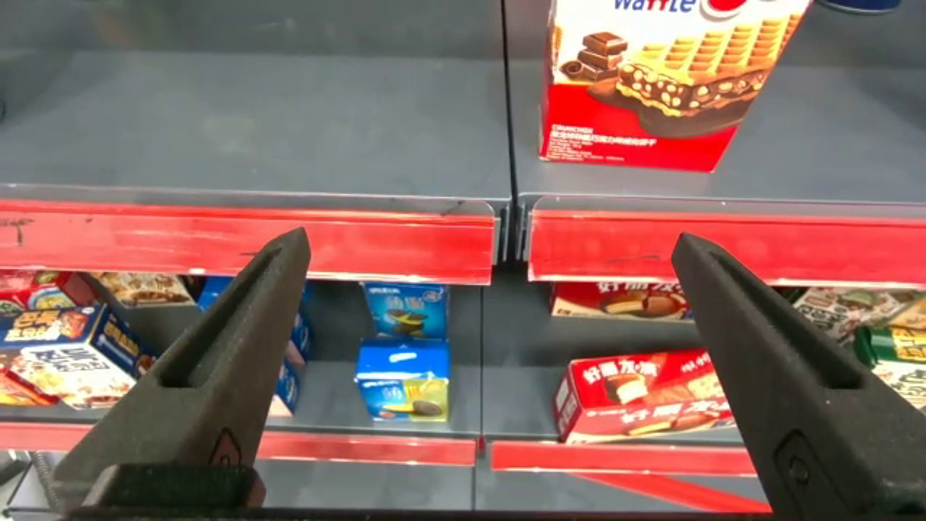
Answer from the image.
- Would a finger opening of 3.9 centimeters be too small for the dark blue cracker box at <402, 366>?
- Yes.
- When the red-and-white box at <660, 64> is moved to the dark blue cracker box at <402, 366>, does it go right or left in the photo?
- Left.
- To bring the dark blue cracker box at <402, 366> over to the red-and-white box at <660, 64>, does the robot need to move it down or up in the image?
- Up.
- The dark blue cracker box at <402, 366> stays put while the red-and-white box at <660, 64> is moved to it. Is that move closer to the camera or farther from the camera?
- Farther.
